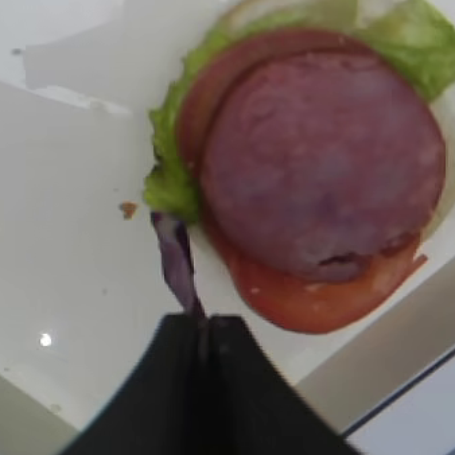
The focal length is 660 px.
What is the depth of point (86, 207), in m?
0.206
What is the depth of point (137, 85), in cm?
19.1
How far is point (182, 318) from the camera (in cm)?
11.4
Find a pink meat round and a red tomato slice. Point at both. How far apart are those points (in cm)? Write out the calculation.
Pink meat round: pixel (325, 164), depth ≈ 16.7 cm
Red tomato slice: pixel (295, 303), depth ≈ 19.4 cm
Gap across the image ≈ 3.9 cm
Depth gap = 19.4 - 16.7 = 2.7 cm
Distance = √(gap across the image² + depth gap²) = √(3.9² + 2.7²) = 4.7 cm
